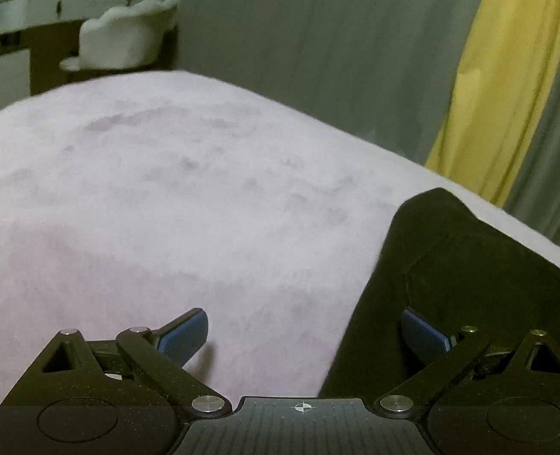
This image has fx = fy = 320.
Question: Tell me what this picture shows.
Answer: A two-fingered gripper is held over a broad pale surface, with a dark fabric item lying on the right.

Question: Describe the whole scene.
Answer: A wide, pale surface that looks like a bed fills most of the view, with a dark fabric item on its right side. Grey and yellow hangings are behind it, and a whitish piece of furniture stands at the upper left. A black gripper with bluish pads reaches in from the bottom edge.

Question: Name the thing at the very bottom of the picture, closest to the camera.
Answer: a black two-fingered gripper

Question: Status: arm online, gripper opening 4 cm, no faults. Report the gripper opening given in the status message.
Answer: 4 cm

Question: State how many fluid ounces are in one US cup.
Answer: There are 8 US fluid ounces in one US cup.

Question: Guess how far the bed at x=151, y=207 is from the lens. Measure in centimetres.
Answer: 26.0 centimeters or so.

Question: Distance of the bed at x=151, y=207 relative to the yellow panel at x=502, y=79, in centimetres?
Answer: It's about 116.0 centimeters.

